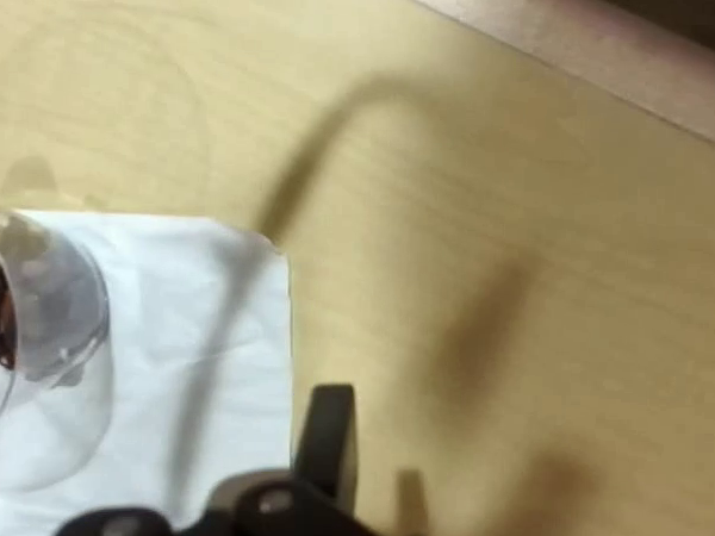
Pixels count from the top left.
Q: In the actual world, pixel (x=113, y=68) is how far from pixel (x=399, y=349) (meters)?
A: 0.147 m.
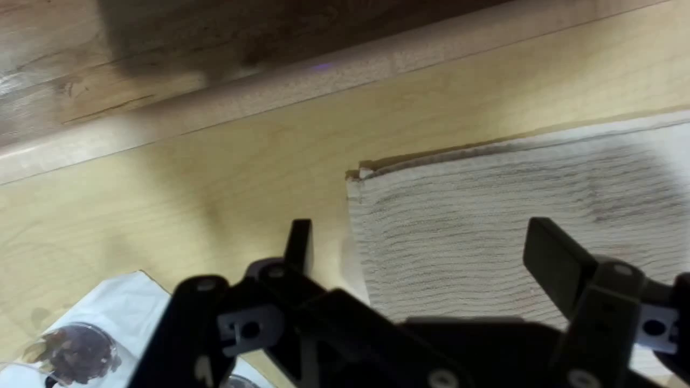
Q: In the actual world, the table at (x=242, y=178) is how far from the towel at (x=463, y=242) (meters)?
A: 0.180 m.
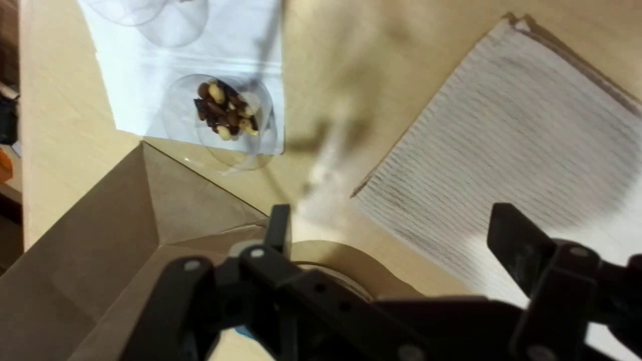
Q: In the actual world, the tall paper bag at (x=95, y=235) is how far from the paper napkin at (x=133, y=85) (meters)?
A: 0.164 m.
